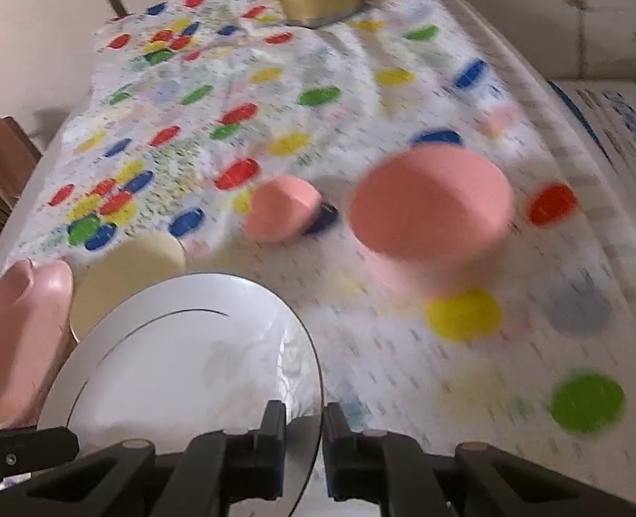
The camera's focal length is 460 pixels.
**Question:** How far does the camera sit from point (76, 129)? Report lengths in centimetres. Leave out the unit.
**Answer:** 72.1

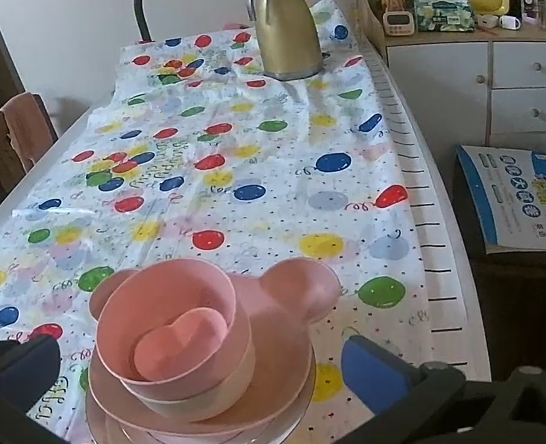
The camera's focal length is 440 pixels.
**Question:** How far does the camera sit from point (276, 369)? Report lengths in centimetres. Leave out the unit.
**Answer:** 33.5

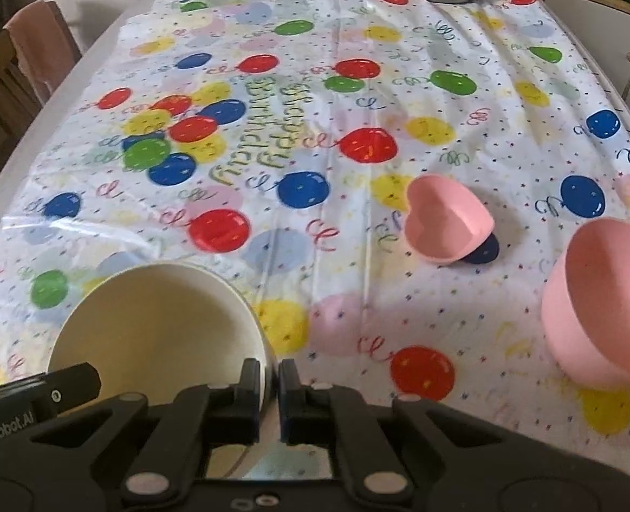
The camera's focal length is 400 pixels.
**Question:** How far does the camera sit from point (114, 237)? Report lengths in centimetres. Leave out the unit.
**Answer:** 31.5

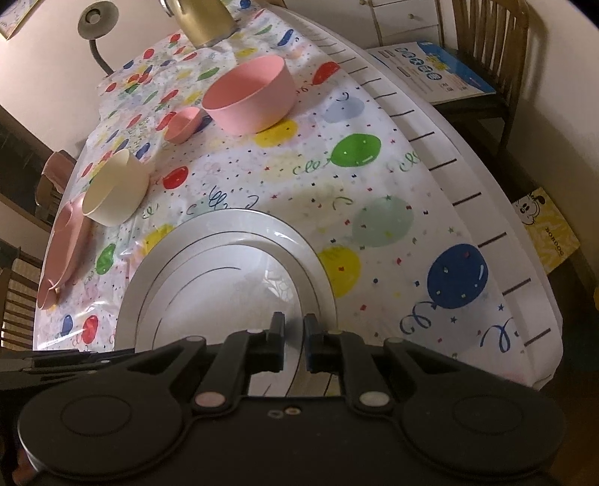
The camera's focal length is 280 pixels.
**Question:** How far does the camera sit from point (278, 33)? Report lengths in centimetres. Leave out the unit.
**Answer:** 44.0

